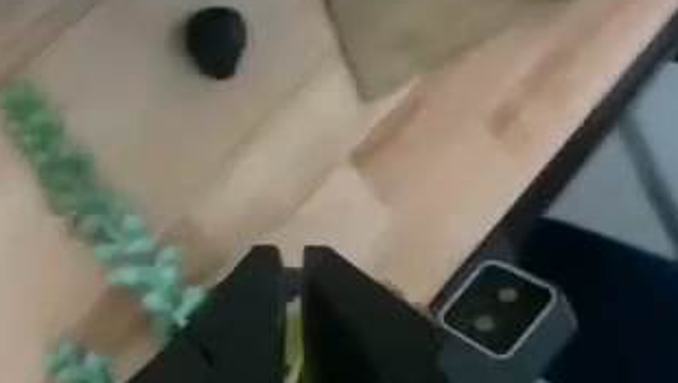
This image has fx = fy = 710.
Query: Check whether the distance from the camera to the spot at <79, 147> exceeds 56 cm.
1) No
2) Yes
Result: 1)
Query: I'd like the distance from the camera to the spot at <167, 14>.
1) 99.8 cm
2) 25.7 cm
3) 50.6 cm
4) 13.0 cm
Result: 2)
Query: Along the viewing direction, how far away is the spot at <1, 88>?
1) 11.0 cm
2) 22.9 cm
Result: 2)
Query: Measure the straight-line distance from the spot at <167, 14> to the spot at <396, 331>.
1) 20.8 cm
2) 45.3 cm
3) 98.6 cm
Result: 1)
